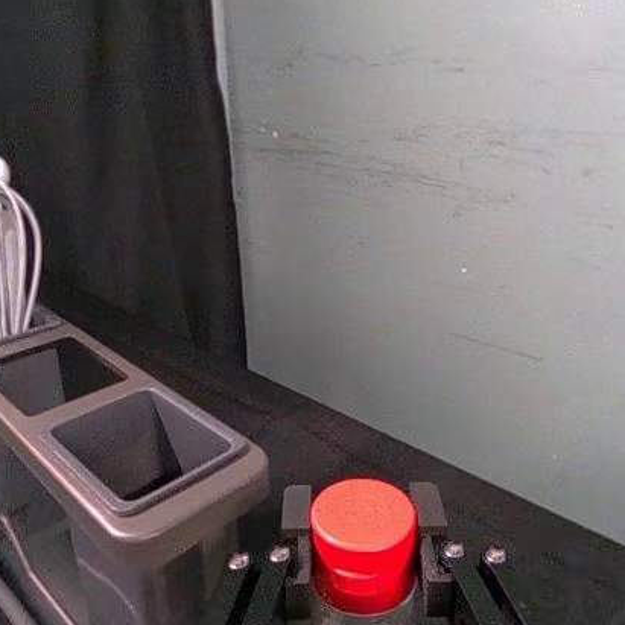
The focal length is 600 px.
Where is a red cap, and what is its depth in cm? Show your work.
Position in the image: (365, 526)
Opposite edges: (364, 478), (364, 613)
Size in the image = 613 - 478 = 135 px
Physical size: about 2.8 cm
Depth = focal length * physical size / size in the image = 600 * 2.8 / 135 = 12.4 cm
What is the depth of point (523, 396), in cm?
73.7
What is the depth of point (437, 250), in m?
0.755
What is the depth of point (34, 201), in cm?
86.9
